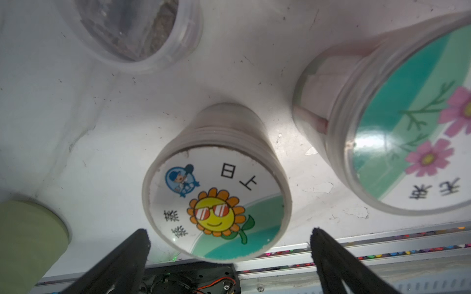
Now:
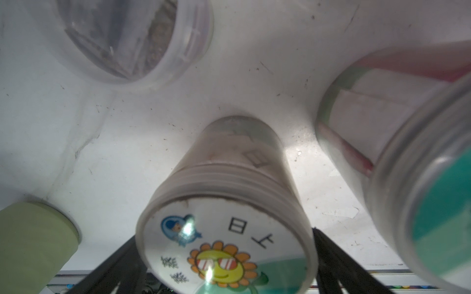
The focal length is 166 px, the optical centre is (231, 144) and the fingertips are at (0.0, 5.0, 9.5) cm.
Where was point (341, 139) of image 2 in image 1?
[309, 111]
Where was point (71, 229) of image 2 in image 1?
[62, 227]
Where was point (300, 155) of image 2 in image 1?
[280, 137]
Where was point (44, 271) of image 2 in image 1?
[34, 269]
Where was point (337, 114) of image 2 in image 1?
[306, 93]
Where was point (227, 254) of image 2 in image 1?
[220, 200]
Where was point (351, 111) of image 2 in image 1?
[314, 88]
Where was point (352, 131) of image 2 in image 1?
[315, 102]
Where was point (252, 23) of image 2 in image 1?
[235, 22]
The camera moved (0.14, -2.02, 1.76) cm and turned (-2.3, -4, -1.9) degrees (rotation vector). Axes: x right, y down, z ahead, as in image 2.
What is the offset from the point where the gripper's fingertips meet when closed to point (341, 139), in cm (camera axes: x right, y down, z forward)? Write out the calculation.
Match in image 1: (309, 111)
Lens distortion: small
With the camera's turn undone = (309, 111) rotated by (2.3, 4, 1.9) degrees = (326, 106)
Disparity in y = 106 - 139 = -33 px
Pixels from centre = 106 - 144 = -38 px
Depth = (focal length * move down - pixels from centre * move ahead) / disparity = (166 * (-2.02) - (-38) * 1.76) / (-33) = (-335.32 - (-66.88)) / (-33) = -268.44 / (-33) = 8.1 cm
Right of the camera = (x - centre x) * depth / focal length = (341 - 231) * 8.1 / 166 = 5.4 cm
Down from the camera = (y - centre y) * depth / focal length = (139 - 144) * 8.1 / 166 = -0.2 cm
Offset = (right, down, depth) - fingertips = (5.4, -0.2, 8.1) - (0.0, 5.0, 9.5) = (5.4, -5.2, -1.4) cm
Between the fingers? no
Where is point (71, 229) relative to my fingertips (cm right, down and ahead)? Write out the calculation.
Match in image 1: (62, 227)
Lens distortion: small
With the camera's turn undone = (62, 227) rotated by (2.3, 4, 1.9) degrees = (84, 209)
Disparity in y = 209 - 229 = -20 px
Pixels from centre = 209 - 144 = 65 px
Depth = (focal length * move down - pixels from centre * move ahead) / disparity = (166 * (-2.02) - 65 * 1.76) / (-20) = (-335.32 - 114.4) / (-20) = -449.72 / (-20) = 22.5 cm
Right of the camera: about -21.8 cm
Down from the camera: about 10.8 cm
Offset = (right, down, depth) - fingertips = (-21.8, 10.8, 22.5) - (0.0, 5.0, 9.5) = (-21.8, 5.8, 13.0) cm
Between the fingers? no
